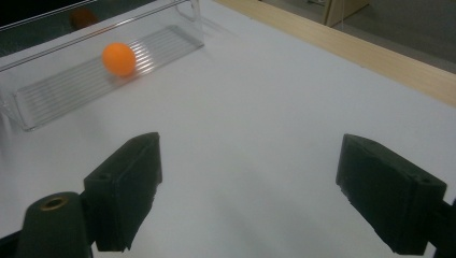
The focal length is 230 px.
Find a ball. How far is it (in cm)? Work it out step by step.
Position in the image: (118, 59)
Edge pixels: (102, 59), (134, 59)
Span in the image = 134 - 102 = 32 px
Real span: about 3.7 cm
Distance from the camera = focal length * real span / span in the image = 230 * 3.7 / 32 = 26.6 cm
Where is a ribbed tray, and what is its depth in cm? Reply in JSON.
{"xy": [81, 81], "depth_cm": 31.0}
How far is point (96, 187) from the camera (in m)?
0.061
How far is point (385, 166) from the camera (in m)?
0.071
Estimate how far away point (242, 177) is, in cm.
21.0
